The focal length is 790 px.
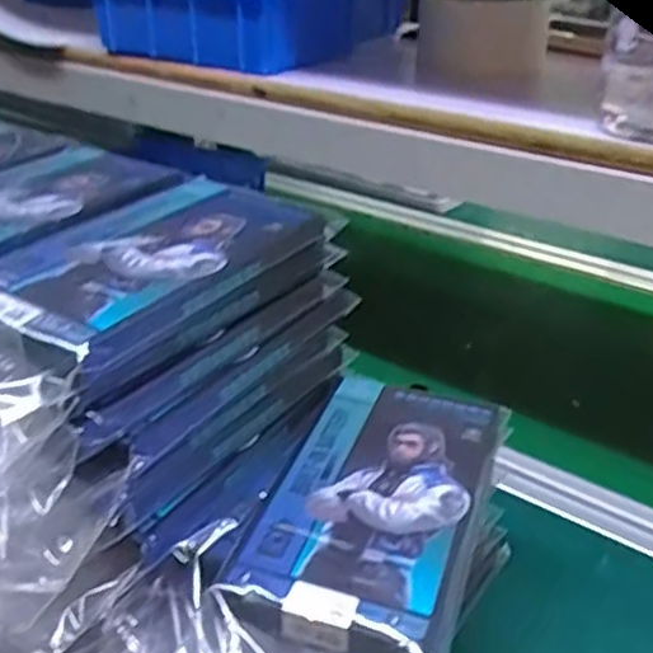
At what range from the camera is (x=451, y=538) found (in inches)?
13.99

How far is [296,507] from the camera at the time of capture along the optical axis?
1.228 ft

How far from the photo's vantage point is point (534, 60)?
0.605 m

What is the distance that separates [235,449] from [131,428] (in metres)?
0.076

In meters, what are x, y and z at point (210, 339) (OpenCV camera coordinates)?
(-0.055, 0.006, 0.372)

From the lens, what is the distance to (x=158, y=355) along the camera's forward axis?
0.347m

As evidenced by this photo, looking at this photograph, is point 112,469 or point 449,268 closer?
point 112,469

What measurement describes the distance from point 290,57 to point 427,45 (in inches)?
4.54

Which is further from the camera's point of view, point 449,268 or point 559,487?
point 449,268

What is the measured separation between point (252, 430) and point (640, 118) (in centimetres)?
27.1

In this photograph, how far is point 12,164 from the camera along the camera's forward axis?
1.625 feet

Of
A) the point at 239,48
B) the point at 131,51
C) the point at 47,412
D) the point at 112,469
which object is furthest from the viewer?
the point at 131,51

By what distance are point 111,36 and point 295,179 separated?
34.6cm

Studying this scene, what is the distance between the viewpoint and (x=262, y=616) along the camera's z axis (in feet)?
1.089

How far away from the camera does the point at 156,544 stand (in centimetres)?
36.6

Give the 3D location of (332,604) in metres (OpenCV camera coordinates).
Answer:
(0.002, 0.114, 0.325)

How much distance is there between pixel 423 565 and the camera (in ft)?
1.122

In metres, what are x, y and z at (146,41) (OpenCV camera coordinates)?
(-0.139, -0.220, 0.605)

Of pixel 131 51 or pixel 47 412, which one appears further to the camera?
pixel 131 51

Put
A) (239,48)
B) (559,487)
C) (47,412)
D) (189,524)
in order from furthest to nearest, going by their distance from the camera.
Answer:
(239,48)
(559,487)
(189,524)
(47,412)

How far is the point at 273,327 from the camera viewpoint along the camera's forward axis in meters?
0.407

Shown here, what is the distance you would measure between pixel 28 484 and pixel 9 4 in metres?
0.780

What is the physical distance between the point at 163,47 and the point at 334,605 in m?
0.447
